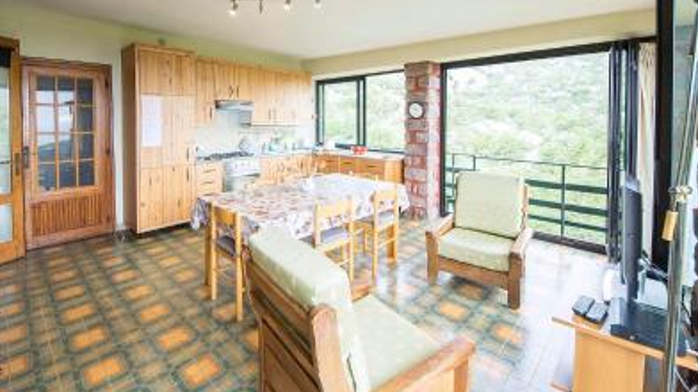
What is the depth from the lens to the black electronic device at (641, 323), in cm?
137.5
